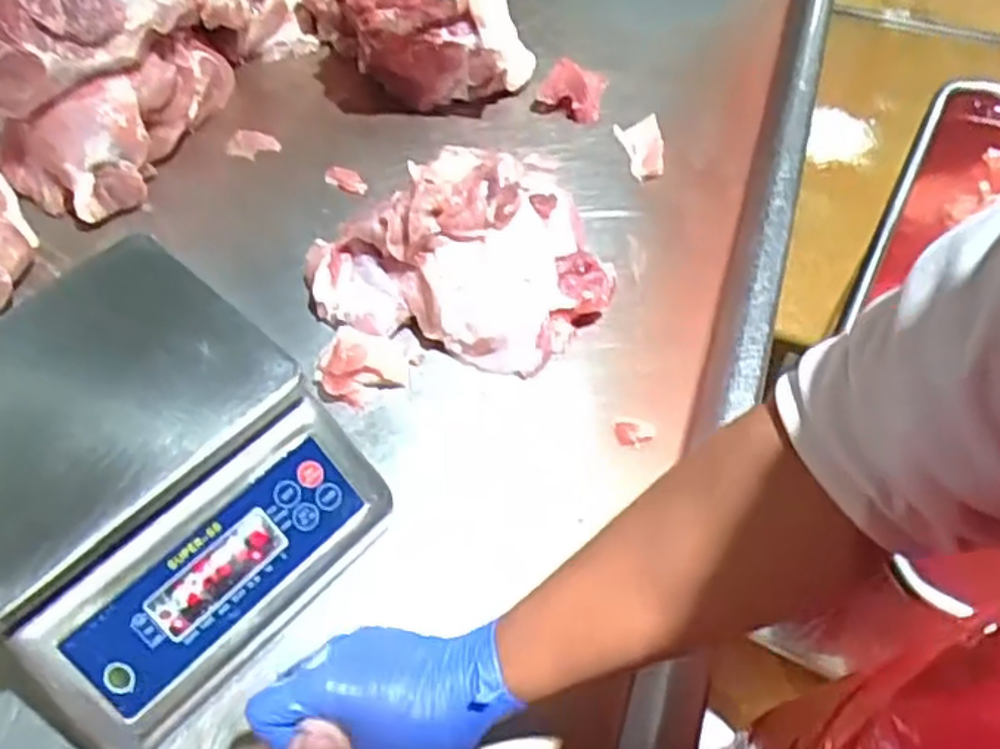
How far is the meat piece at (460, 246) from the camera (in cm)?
67.0
